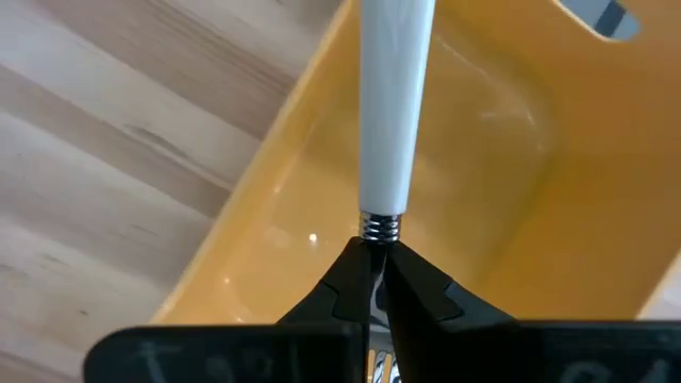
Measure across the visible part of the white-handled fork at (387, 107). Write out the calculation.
Real size ≈ 1.5 cm
Opposite edges: (360, 107), (421, 109)
Size in the image = √((421 − 360)² + (109 − 107)²) = 61 px
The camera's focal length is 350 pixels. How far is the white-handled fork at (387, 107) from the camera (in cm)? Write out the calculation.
Depth = focal length × real size / size in the image = 350 × 1.5 / 61 = 8.6 cm
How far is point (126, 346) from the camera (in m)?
0.035
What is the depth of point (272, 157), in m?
0.164
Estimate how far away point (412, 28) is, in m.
0.075
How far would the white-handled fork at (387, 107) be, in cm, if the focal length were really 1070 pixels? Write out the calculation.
Depth = focal length × real size / size in the image = 1070 × 1.5 / 61 = 26.3 cm
